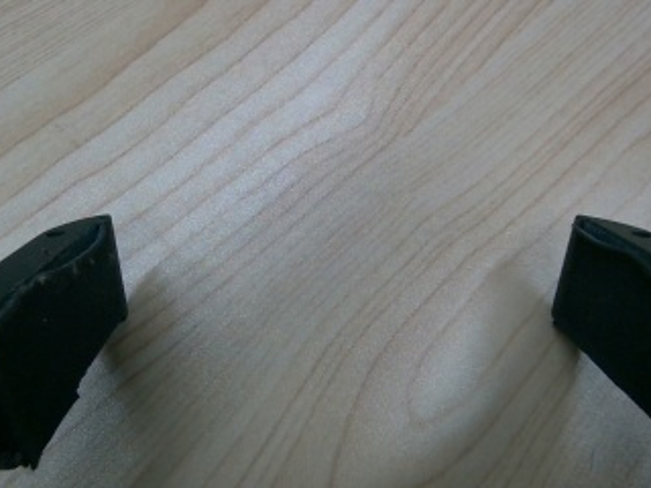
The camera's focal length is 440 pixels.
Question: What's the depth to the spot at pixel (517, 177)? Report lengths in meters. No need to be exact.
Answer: 0.11 m.

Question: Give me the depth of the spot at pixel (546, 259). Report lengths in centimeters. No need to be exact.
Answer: 10 cm.

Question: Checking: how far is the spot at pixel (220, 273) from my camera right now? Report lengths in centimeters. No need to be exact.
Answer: 10 cm.

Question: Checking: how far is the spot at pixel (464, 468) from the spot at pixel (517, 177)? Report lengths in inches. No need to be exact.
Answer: 3 in.

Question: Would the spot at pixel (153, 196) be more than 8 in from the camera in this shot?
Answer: No.

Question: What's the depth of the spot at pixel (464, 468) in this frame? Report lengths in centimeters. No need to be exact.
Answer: 8 cm.

